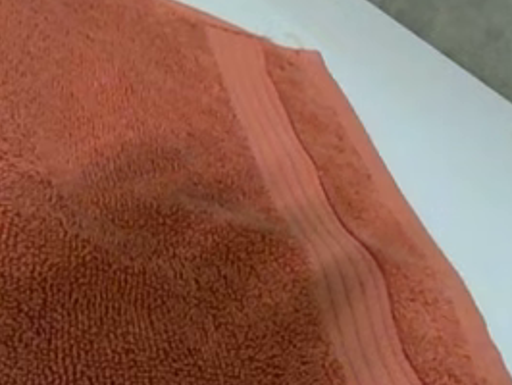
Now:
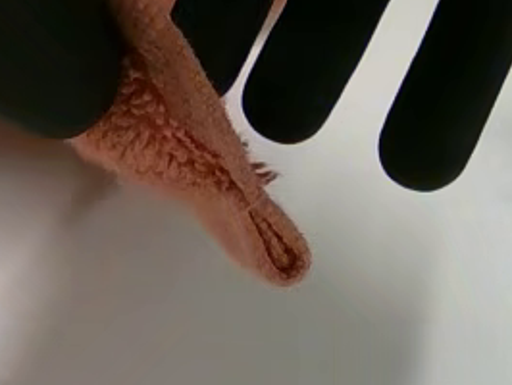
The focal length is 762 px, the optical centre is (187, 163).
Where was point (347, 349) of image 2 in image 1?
out of view
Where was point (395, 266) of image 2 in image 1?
out of view
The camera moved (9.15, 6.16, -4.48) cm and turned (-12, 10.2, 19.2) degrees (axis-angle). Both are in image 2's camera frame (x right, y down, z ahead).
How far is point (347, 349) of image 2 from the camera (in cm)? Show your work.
Match in image 1: out of view, so can't triangulate
Depth by eye ≈ 28.1 cm
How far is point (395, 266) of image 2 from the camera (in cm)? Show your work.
Match in image 1: out of view, so can't triangulate
Depth by eye ≈ 31.3 cm
